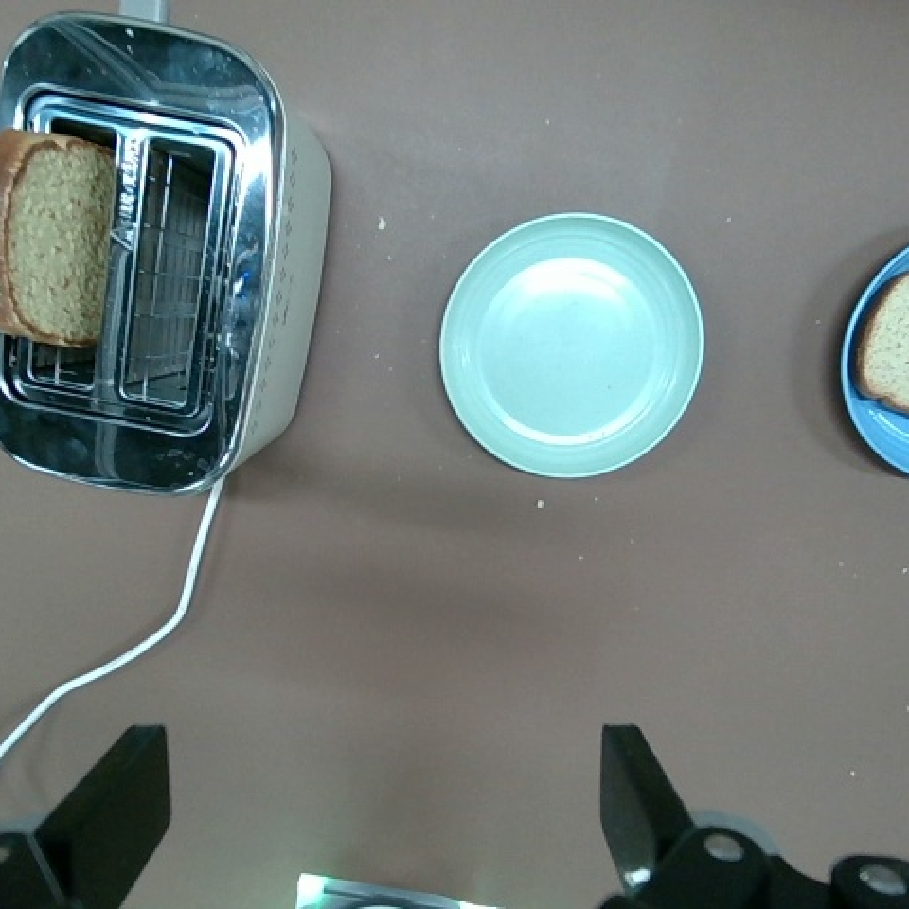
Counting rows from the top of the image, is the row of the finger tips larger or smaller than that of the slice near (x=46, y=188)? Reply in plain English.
The row number is larger for the finger tips.
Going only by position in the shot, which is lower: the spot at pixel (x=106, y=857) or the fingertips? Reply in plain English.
The spot at pixel (x=106, y=857) is lower in the shot.
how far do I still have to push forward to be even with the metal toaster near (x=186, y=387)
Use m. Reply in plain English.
The fingertips would come level with the metal toaster near (x=186, y=387) after a forward move of 0.283 meters.
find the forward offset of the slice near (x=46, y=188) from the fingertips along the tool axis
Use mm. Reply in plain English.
Looking down the gripper's axis, the fingertips are behind the slice near (x=46, y=188) by 213 millimeters.
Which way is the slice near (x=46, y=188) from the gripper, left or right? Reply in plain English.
Relative to my fingers, the slice near (x=46, y=188) is on my left.
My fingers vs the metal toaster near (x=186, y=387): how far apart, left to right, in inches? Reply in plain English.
To be in line with the metal toaster near (x=186, y=387), the fingertips should slide 5.5 inches to the left.
